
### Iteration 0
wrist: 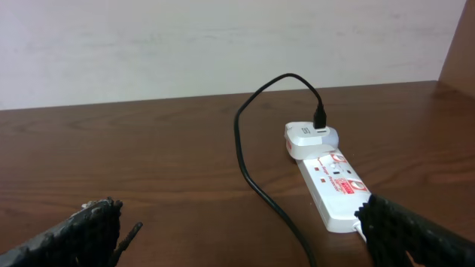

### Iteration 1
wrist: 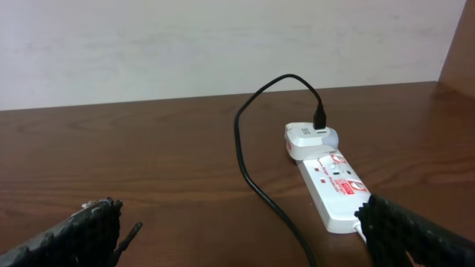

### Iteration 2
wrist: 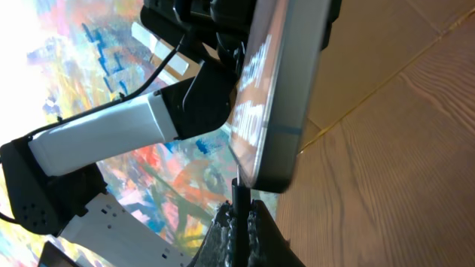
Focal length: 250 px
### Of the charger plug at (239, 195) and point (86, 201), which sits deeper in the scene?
point (86, 201)

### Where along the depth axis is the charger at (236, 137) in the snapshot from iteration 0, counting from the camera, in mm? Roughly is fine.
453 mm

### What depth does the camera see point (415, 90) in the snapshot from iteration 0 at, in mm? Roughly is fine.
597 mm

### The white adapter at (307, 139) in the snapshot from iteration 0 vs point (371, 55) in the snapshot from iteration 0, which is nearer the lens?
the white adapter at (307, 139) in the snapshot from iteration 0

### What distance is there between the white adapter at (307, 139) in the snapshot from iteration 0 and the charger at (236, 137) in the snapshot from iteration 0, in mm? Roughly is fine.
151 mm

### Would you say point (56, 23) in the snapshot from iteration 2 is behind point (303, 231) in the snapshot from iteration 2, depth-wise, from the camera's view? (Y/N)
Y

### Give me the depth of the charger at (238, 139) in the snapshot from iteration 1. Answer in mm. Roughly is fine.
446 mm

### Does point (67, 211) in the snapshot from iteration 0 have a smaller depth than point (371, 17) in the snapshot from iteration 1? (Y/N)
Y

